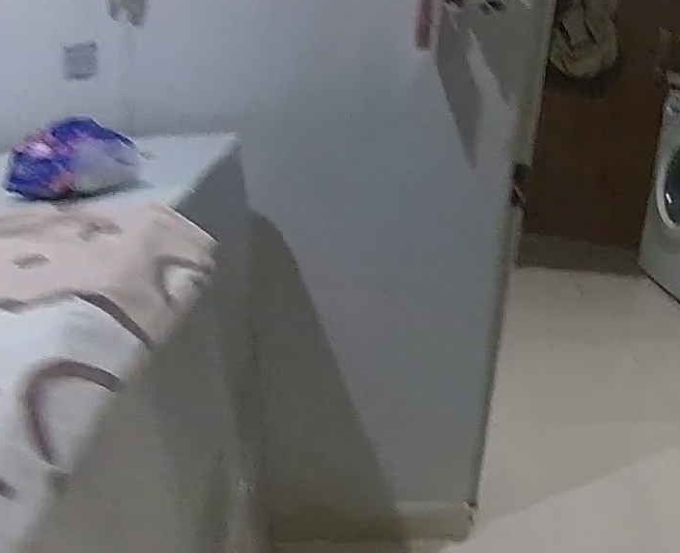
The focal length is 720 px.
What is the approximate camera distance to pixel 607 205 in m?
3.18

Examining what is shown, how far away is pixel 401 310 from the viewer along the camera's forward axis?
1.17 meters

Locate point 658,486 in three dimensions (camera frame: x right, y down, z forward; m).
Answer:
(0.714, 0.456, 1.461)

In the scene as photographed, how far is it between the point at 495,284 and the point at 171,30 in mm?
656

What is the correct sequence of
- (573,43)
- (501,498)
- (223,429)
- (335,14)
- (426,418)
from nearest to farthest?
(223,429) → (335,14) → (426,418) → (501,498) → (573,43)

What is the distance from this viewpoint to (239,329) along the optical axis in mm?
882

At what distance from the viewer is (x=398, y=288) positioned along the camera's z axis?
1.16 meters

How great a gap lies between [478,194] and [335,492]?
1.937ft

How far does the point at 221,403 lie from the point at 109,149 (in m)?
0.28

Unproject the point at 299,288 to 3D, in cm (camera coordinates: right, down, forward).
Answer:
(-6.4, 1.8, 116.1)

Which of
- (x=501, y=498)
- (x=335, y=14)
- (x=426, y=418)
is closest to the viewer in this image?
(x=335, y=14)

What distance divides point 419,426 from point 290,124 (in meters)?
0.57

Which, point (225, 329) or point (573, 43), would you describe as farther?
point (573, 43)

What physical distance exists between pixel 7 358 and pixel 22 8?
0.91 m

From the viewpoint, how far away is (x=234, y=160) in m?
0.94

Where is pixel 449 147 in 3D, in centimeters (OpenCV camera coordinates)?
(15.7, -19.9, 108.5)

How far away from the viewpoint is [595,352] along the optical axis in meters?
2.17

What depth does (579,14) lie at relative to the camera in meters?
2.92

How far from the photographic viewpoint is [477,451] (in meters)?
1.26

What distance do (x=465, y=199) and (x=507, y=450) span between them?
29.23 inches

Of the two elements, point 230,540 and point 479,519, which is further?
point 479,519

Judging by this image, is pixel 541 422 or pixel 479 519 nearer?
pixel 479 519

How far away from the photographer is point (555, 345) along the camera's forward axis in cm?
220.5
